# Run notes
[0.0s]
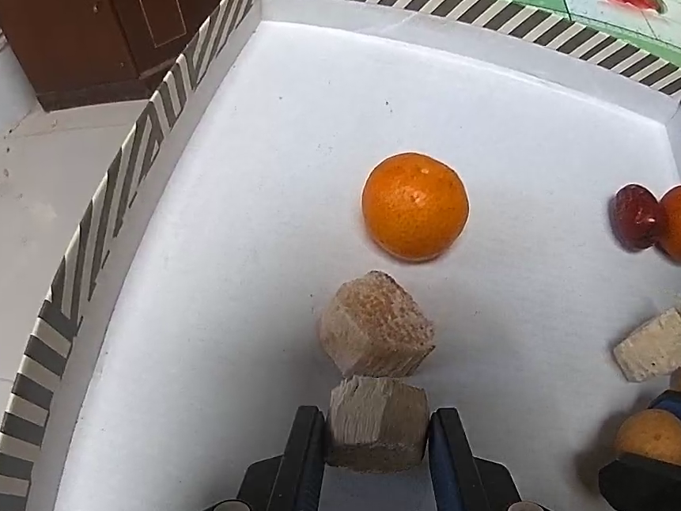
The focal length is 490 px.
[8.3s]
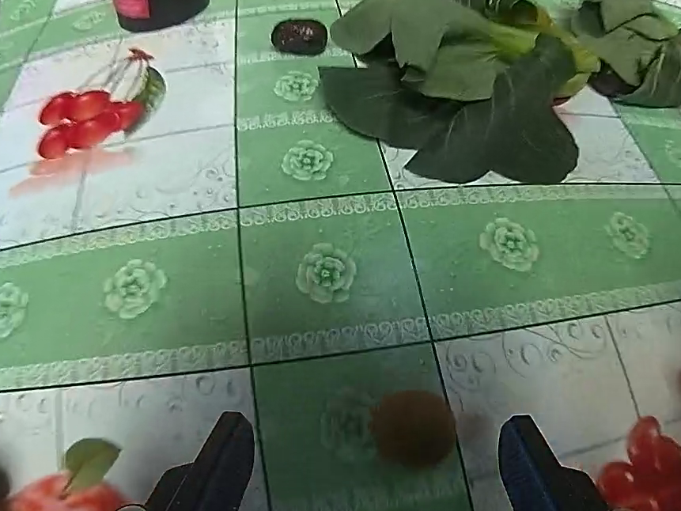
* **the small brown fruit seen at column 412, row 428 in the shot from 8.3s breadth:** 27 millimeters
